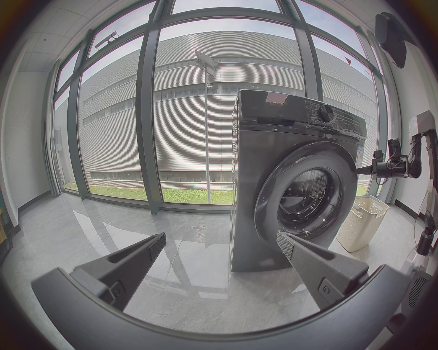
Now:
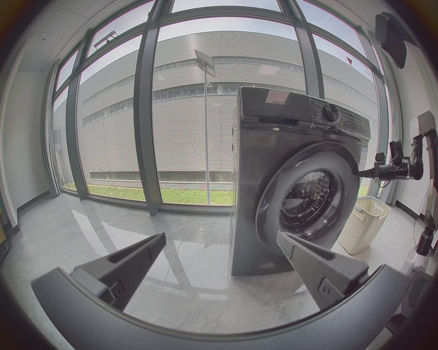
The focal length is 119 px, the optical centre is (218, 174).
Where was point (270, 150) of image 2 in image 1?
[268, 150]
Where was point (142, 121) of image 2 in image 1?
[143, 121]
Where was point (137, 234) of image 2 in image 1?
[138, 234]
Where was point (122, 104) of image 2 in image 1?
[123, 104]
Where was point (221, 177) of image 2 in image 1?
[221, 177]
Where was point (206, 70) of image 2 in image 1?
[206, 70]
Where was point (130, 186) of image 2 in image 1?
[130, 186]
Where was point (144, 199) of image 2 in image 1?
[145, 199]
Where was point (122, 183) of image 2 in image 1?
[124, 183]
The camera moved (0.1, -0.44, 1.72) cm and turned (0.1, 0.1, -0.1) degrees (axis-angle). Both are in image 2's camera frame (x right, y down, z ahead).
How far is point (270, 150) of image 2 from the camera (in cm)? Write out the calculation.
Same point in image 1: (268, 150)
Lens distortion: small
Corrected for the turn = (268, 150) rotated by (-0.1, -0.1, 0.1) degrees = (268, 150)
Shift in x = 268 - 270 = -2 px, too small to triangulate
Depth by eye ≈ 31.2 cm
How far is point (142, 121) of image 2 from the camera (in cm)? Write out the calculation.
Same point in image 1: (143, 121)
Lens distortion: too large to triangulate
Depth by eye ≈ 81.0 cm
